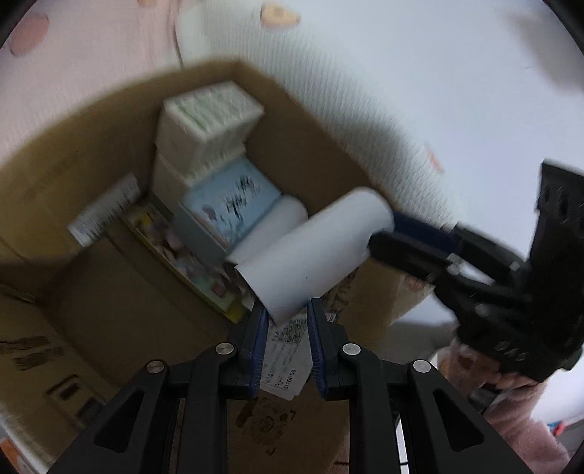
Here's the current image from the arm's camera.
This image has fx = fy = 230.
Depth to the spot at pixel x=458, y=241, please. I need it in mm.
about 130 millimetres

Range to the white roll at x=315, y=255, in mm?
about 128 millimetres

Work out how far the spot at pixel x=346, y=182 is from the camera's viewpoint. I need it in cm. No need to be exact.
about 23 centimetres

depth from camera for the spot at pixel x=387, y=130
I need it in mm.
about 242 millimetres

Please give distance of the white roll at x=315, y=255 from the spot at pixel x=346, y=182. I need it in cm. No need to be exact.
about 13 centimetres

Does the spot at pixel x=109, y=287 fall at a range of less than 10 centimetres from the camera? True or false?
false

